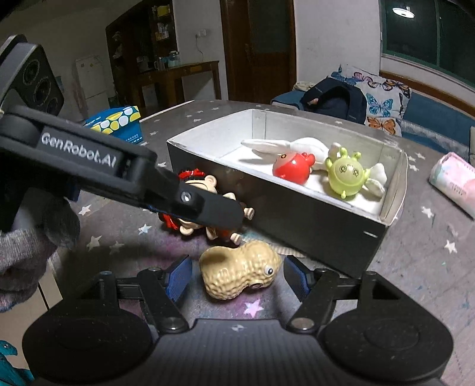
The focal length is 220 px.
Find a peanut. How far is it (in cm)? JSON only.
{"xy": [240, 273], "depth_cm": 14.9}
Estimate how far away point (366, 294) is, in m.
0.067
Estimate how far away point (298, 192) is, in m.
0.179
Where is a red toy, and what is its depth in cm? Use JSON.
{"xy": [292, 166], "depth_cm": 26.0}
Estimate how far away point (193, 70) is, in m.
2.053
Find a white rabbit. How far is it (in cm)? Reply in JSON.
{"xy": [281, 145], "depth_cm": 32.2}
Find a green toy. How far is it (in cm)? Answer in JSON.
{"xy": [347, 175], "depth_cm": 24.8}
